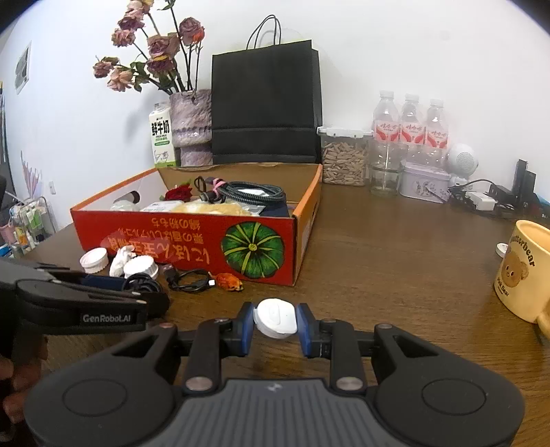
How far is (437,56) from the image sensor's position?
392 mm

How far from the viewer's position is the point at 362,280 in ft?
0.812

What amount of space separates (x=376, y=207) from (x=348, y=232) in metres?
0.128

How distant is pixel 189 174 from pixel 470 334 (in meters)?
0.498

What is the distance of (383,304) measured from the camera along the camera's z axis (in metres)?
0.215

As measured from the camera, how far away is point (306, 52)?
0.409 metres

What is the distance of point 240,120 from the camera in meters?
0.537

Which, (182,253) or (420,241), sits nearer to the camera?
(182,253)

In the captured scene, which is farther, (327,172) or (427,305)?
(327,172)

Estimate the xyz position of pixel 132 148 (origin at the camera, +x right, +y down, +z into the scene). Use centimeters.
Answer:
(-54.5, -37.8, 80.6)

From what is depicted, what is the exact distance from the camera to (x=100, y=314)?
11.5 cm

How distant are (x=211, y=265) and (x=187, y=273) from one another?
32 millimetres

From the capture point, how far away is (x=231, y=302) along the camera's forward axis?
0.226 metres

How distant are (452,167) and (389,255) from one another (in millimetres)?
390

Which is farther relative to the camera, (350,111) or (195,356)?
(350,111)

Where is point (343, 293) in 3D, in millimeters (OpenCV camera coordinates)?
(63, 42, 232)

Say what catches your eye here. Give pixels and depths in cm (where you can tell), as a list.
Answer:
- small white round cap (275, 318): 13.0 cm
- box (172, 234): 24.3 cm
- yellow mug (523, 272)

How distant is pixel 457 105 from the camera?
1.433 ft
